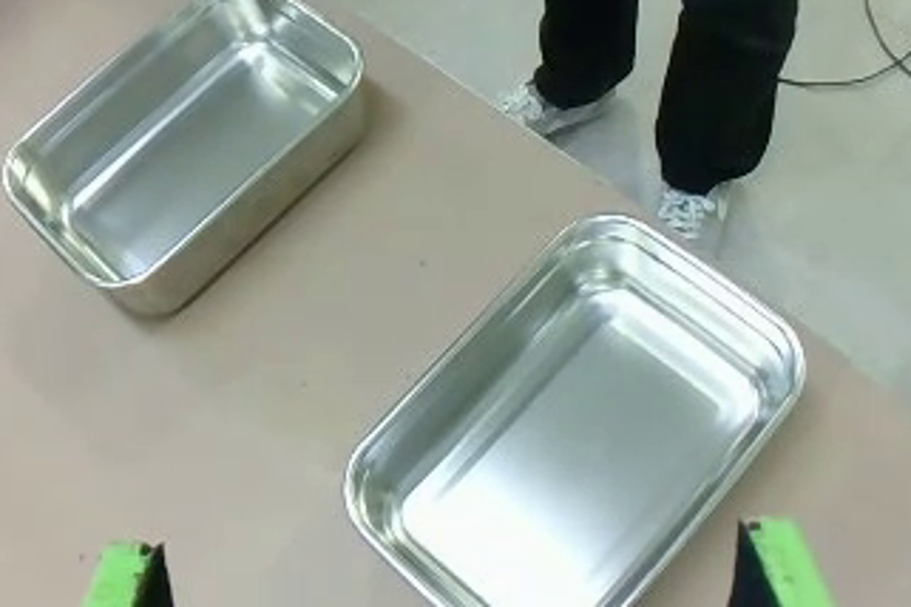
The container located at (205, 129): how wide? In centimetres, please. Around 19 cm, I'd say.
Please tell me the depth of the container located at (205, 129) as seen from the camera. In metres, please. 0.58 m.
